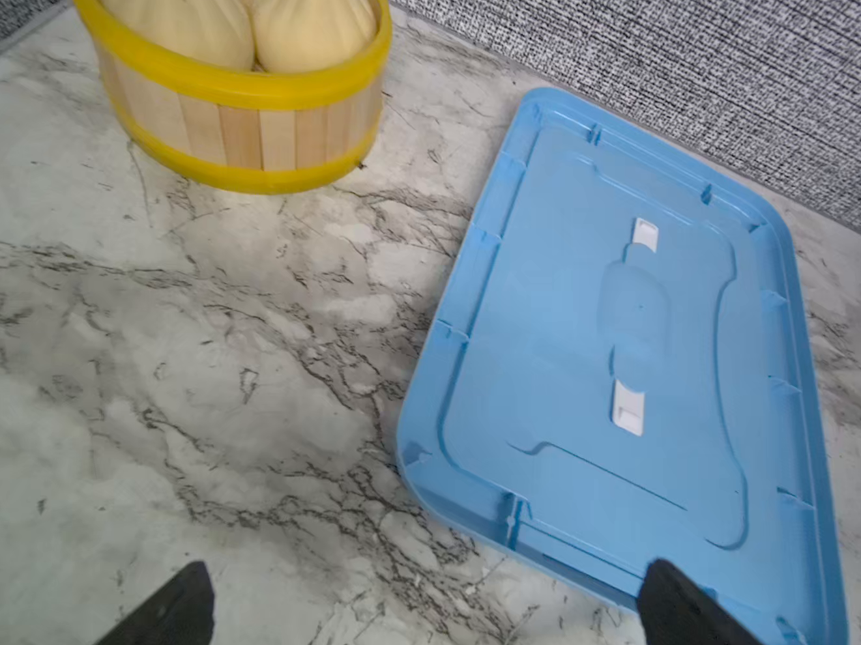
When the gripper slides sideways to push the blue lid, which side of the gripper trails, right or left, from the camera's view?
Left

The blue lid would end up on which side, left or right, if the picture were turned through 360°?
Right

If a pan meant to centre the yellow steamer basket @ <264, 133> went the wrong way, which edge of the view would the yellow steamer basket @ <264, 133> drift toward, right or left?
Left

